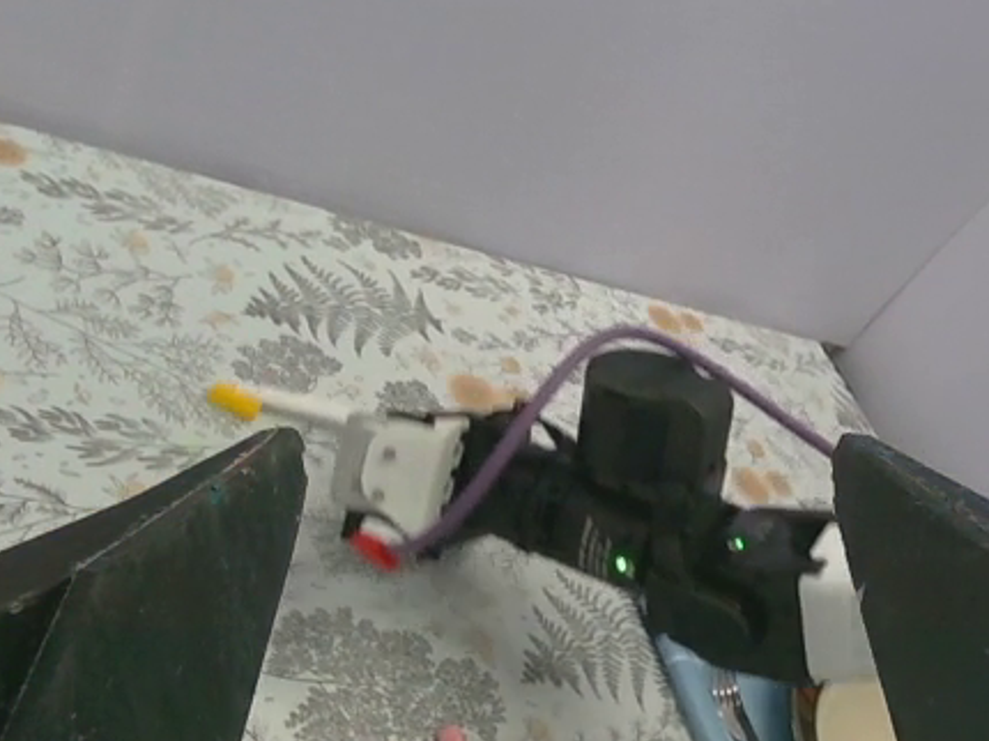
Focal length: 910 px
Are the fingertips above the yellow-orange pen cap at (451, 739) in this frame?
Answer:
yes
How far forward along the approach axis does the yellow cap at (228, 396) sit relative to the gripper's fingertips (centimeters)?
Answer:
23.6 centimeters
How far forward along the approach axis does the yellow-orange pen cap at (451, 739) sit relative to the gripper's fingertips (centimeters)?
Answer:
5.7 centimeters
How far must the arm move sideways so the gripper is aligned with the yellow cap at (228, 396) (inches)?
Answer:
8.1 inches left
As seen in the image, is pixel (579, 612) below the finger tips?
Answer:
yes
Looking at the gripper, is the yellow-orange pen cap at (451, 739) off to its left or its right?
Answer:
left
